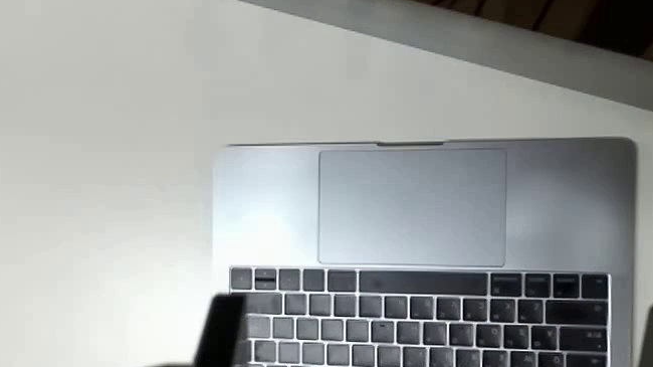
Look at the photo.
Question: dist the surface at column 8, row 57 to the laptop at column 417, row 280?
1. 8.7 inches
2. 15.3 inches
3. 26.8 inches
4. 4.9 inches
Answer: 2

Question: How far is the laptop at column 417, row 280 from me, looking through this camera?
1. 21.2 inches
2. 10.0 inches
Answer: 1

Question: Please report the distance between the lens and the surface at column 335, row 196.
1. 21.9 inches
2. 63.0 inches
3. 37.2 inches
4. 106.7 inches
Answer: 1

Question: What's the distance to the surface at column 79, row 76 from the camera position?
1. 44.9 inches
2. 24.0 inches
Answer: 2

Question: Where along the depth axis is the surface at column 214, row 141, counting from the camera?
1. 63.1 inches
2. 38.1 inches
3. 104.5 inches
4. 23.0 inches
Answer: 4

